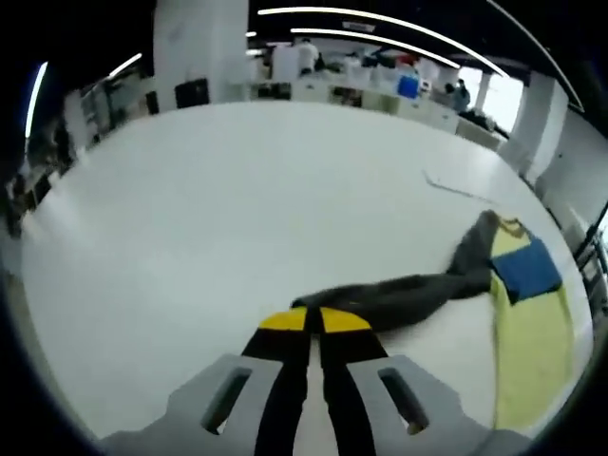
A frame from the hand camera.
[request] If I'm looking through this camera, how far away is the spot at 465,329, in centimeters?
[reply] 15.6 centimeters
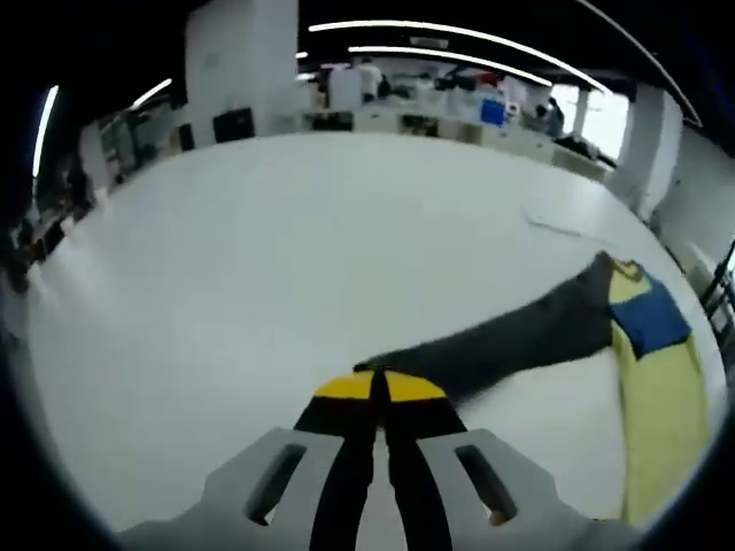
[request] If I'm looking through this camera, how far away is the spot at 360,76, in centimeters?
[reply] 164.7 centimeters
